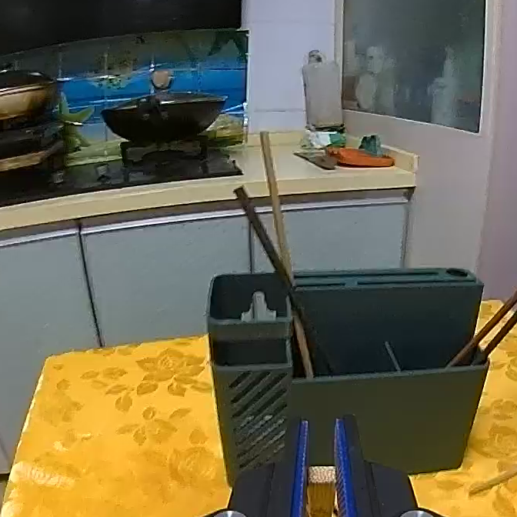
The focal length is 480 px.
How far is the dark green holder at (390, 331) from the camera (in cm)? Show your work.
Real size ≈ 20.5 cm
Edges: (213, 379), (488, 365)
Size in the image = √((488 - 213)² + (379 - 365)²) = 275 px
Depth = focal length × real size / size in the image = 480 × 20.5 / 275 = 35.8 cm
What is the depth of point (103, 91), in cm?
122.8
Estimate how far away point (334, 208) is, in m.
1.049
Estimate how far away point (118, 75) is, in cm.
122.1
